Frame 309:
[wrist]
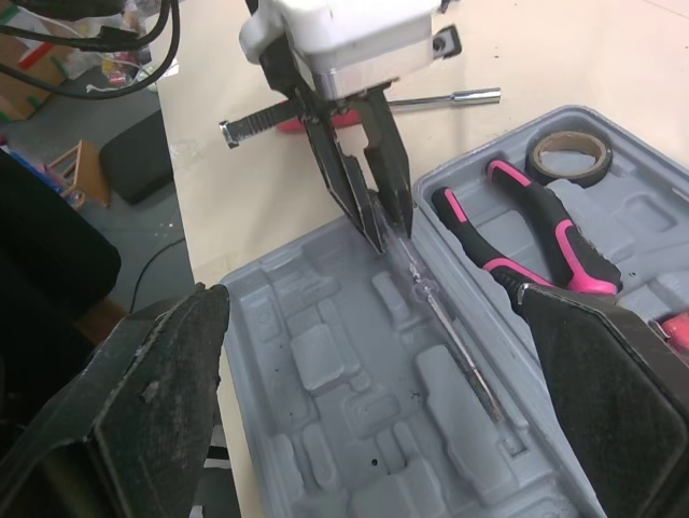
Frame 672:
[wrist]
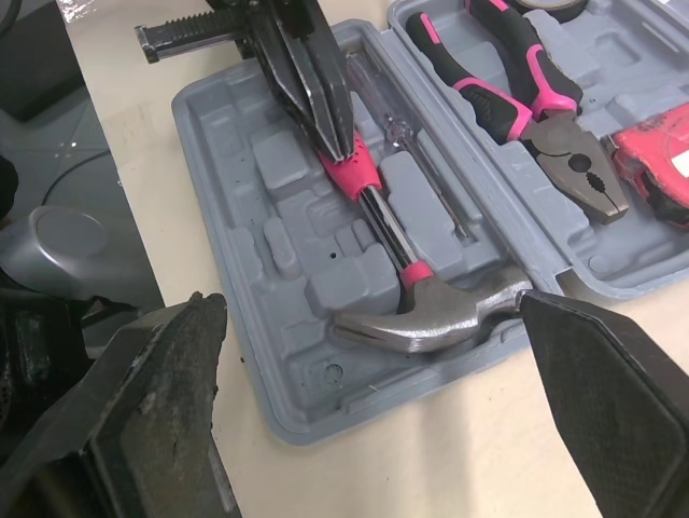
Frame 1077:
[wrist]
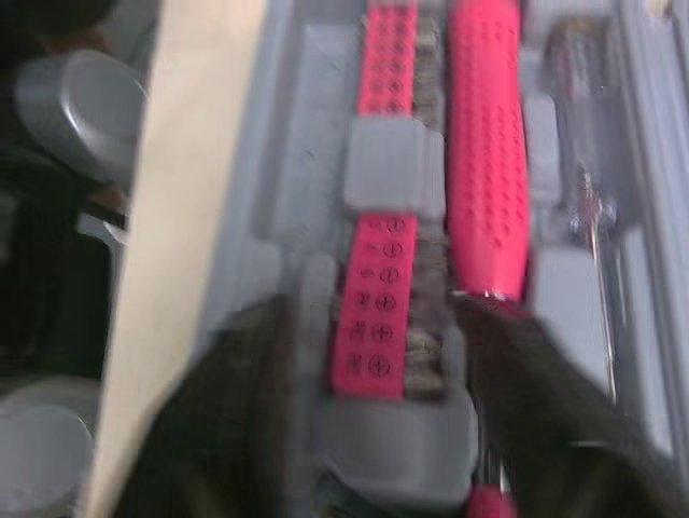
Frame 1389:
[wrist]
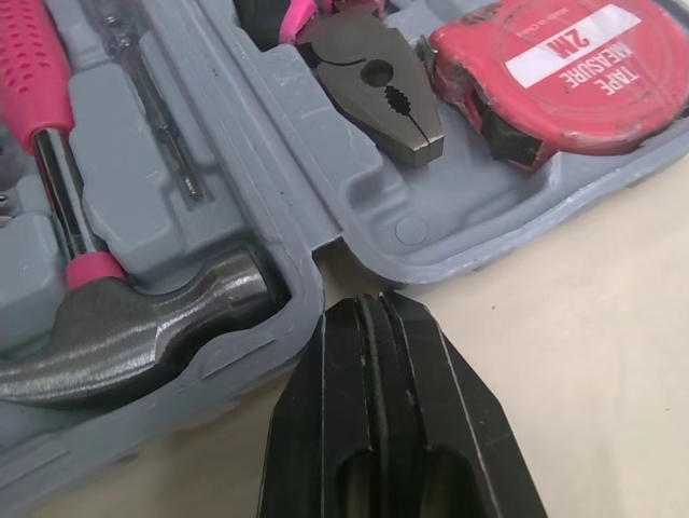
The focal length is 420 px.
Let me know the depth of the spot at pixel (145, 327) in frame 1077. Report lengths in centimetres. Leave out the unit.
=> 12.7
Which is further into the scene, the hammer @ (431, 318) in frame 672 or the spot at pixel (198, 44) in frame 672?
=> spot at pixel (198, 44) in frame 672
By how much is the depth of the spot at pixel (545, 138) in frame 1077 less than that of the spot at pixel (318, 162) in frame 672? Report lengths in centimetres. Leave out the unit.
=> 7.4
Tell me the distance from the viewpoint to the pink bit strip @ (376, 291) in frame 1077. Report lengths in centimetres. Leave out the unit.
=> 10.5
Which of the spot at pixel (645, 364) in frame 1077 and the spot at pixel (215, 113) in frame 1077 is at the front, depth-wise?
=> spot at pixel (645, 364) in frame 1077
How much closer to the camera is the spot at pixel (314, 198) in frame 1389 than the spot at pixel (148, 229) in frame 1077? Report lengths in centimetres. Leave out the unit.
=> 3.3
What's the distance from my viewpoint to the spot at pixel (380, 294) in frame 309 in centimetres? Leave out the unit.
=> 22.8
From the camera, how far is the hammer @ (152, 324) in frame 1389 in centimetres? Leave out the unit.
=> 9.1
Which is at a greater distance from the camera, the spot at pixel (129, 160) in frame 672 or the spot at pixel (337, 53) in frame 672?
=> spot at pixel (129, 160) in frame 672
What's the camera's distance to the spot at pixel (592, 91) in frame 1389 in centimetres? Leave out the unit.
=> 10.7
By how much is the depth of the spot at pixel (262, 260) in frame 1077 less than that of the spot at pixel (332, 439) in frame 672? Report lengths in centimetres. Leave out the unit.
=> 5.3
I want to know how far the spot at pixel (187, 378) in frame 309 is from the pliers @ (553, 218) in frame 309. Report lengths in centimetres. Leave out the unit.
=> 19.6
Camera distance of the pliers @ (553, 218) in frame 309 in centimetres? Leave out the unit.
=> 21.0
